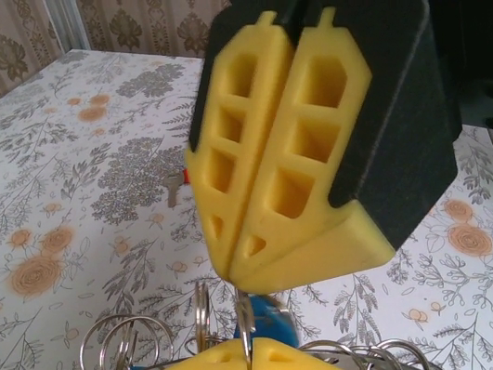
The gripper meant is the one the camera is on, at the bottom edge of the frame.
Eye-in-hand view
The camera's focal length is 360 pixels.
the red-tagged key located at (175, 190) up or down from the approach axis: down
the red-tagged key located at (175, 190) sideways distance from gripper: 7.7 cm left
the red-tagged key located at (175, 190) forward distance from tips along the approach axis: 30.4 cm
